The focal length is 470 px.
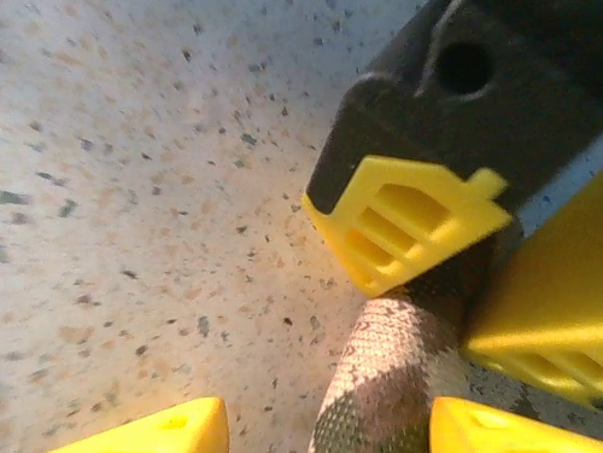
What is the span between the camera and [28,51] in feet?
0.352

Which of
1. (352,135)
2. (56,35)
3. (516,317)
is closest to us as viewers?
(352,135)

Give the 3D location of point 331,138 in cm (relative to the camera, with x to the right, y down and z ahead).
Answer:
(0.4, -1.2, 6.6)

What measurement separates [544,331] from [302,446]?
0.061m

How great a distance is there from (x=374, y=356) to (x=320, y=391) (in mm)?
23

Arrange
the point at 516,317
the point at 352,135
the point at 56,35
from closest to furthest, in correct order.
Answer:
the point at 352,135 < the point at 516,317 < the point at 56,35

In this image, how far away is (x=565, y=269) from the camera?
0.084 meters

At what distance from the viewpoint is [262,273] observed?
115mm

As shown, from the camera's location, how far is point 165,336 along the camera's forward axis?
0.104 metres

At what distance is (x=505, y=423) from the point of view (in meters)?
0.074

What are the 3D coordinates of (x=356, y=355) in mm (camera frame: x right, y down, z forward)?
(12, 28, 101)

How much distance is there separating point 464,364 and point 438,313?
0.52 inches

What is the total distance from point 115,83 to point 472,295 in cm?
9.7

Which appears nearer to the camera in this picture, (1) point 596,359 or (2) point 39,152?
(1) point 596,359

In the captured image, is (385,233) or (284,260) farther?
(284,260)

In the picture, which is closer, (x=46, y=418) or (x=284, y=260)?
(x=46, y=418)

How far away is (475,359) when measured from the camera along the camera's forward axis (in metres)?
0.102

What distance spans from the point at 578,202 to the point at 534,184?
5.2 centimetres

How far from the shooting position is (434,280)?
0.104m

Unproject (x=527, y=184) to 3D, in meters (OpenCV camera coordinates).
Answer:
(0.026, -0.005, 0.053)

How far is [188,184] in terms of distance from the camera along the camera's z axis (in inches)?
4.46

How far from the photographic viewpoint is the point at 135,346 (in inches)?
3.98

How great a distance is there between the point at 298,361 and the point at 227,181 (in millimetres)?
47
